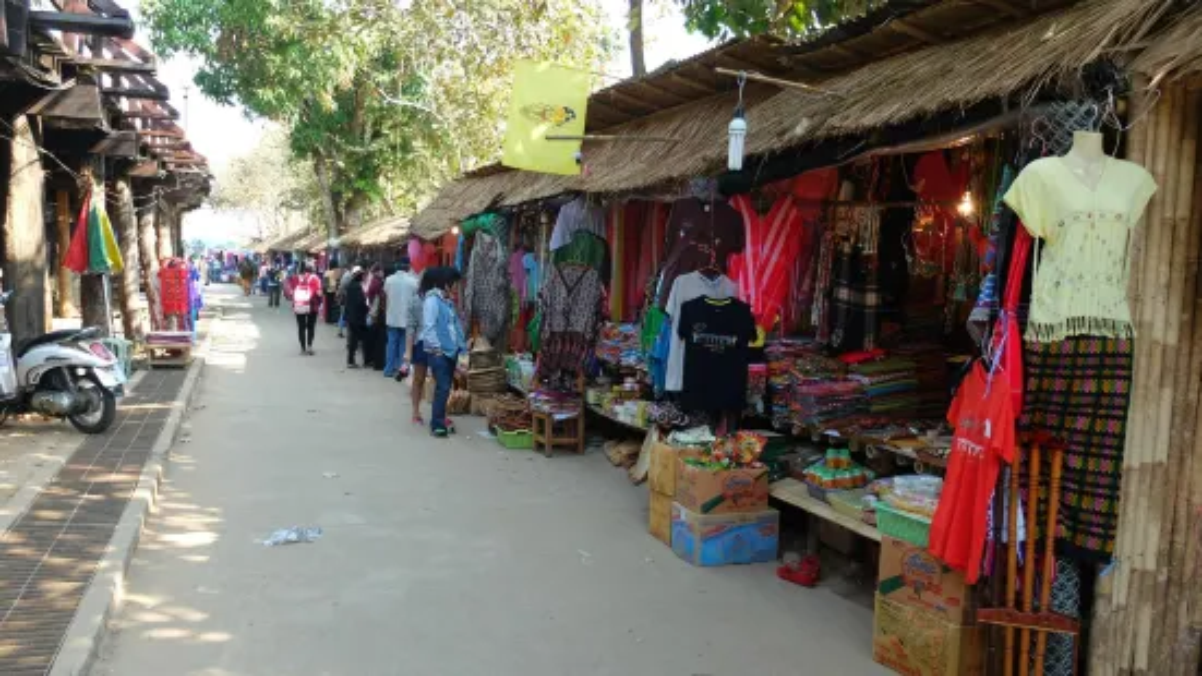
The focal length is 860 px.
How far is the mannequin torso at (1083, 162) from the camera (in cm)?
367.8
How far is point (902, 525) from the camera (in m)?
4.574
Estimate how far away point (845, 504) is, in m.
5.449
